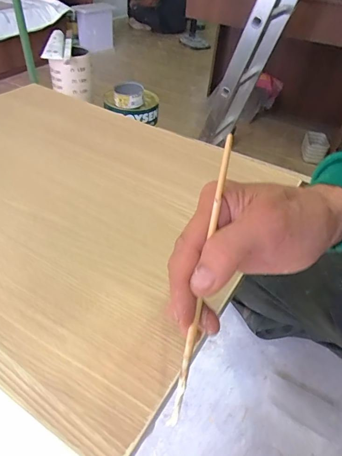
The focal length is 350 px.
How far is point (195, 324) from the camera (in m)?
0.205
